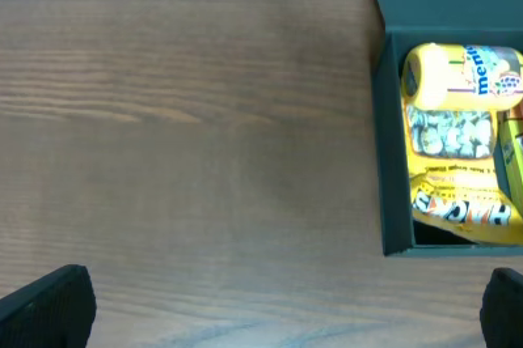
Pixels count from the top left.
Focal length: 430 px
how far from the container at (386, 140) are the gripper tips right now
(Unit: cm) -> 29.7
